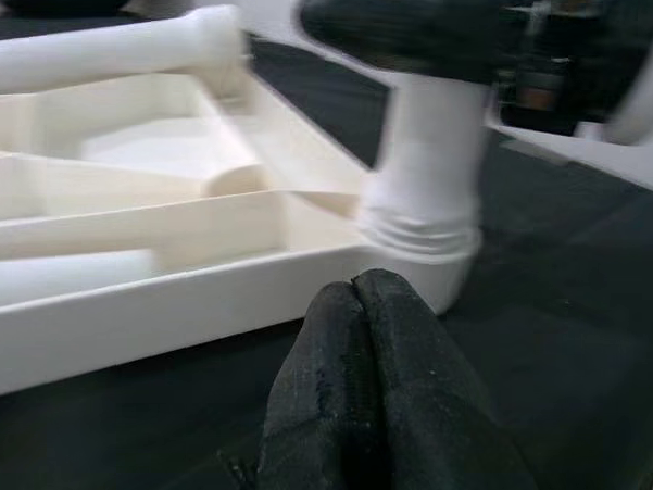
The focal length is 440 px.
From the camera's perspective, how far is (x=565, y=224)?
0.307 metres

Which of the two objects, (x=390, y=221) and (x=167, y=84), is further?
(x=167, y=84)

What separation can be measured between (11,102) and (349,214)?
261 mm

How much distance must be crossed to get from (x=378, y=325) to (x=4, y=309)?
122 mm

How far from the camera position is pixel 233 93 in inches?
16.35

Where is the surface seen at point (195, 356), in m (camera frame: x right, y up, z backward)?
(-0.053, -0.045, -0.177)

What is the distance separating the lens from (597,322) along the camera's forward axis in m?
0.220

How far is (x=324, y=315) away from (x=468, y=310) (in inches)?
6.21

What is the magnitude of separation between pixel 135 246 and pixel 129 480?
0.096 meters

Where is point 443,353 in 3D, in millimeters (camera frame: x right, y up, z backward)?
(18, -17, -67)

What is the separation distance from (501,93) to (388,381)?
0.350ft

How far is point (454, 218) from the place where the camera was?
0.182m

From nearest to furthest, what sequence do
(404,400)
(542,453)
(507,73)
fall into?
(404,400) < (507,73) < (542,453)

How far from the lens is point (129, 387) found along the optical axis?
0.163 m

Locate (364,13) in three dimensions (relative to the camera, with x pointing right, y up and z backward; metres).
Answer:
(0.011, 0.069, -0.131)

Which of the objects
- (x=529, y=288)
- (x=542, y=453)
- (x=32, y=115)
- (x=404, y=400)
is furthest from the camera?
(x=32, y=115)

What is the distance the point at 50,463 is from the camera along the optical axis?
13.8 cm

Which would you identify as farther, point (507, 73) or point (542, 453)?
point (542, 453)

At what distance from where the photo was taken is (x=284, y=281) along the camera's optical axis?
175 millimetres

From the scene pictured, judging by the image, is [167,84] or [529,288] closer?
[529,288]

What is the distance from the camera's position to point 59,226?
179 mm

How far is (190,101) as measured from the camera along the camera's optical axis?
372mm

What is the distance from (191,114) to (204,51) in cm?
6.1
